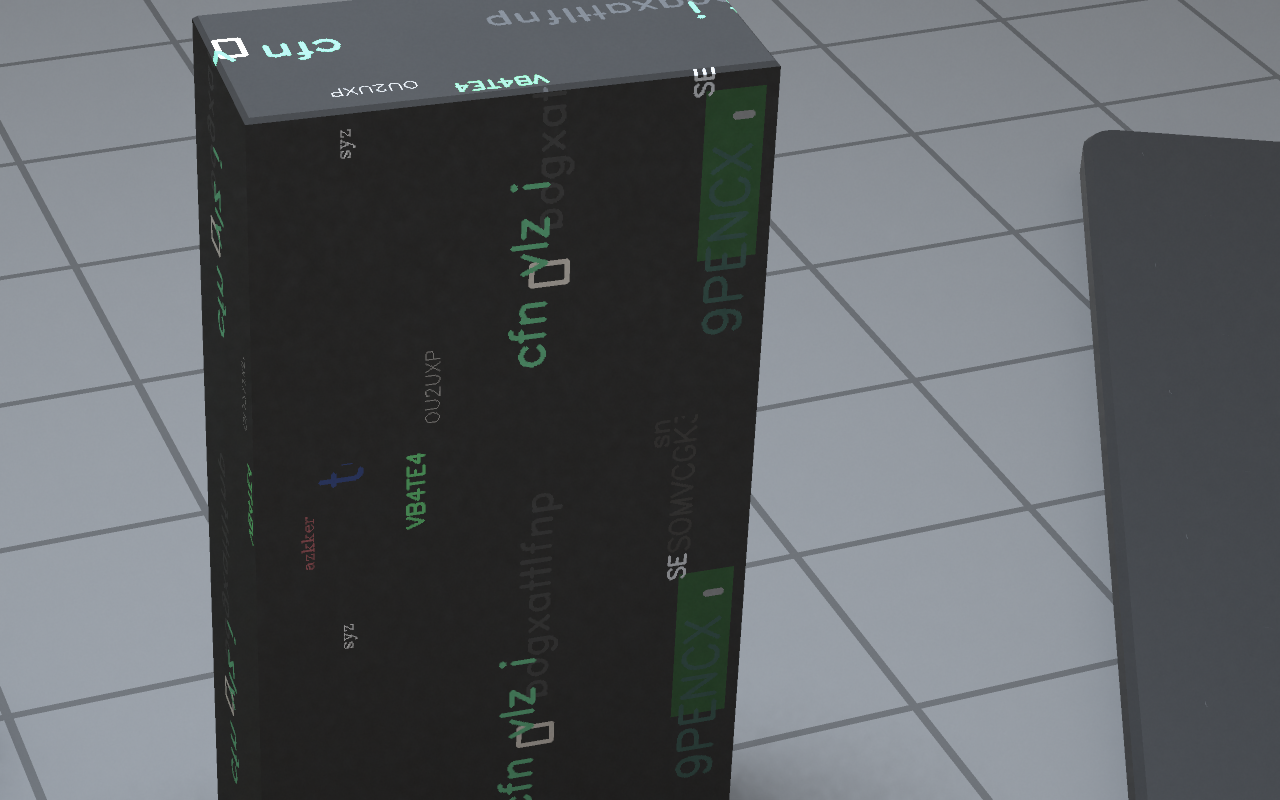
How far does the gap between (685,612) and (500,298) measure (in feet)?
0.264

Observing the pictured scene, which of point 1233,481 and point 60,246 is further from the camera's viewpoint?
point 60,246

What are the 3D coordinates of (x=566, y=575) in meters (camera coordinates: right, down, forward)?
(-0.013, 0.031, 0.588)

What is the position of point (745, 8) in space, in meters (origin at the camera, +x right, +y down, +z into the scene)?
(0.031, -0.117, 0.979)

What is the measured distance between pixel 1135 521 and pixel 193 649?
209 mm

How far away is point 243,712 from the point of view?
0.598 meters

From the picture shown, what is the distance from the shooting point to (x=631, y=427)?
1.890ft

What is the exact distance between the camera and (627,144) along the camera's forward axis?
0.546m

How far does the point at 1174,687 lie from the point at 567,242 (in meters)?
0.194

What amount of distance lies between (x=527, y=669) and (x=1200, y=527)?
0.645 feet

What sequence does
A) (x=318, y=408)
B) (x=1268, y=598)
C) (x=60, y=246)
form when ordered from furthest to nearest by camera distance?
(x=60, y=246), (x=1268, y=598), (x=318, y=408)

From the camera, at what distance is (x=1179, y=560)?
0.716 metres

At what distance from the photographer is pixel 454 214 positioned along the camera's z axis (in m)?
0.542

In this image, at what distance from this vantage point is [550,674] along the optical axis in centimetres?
59.9

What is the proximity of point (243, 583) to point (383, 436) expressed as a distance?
1.65 inches

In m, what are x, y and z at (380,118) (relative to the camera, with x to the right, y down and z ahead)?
(-0.042, -0.045, 0.528)

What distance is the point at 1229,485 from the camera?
743 millimetres

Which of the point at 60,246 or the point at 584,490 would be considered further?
the point at 60,246

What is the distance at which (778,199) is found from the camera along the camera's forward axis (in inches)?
34.51

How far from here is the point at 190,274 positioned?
829 mm

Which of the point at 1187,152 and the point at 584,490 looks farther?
the point at 1187,152

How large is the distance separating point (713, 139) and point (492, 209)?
0.129 feet

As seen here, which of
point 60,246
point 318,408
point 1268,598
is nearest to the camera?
point 318,408
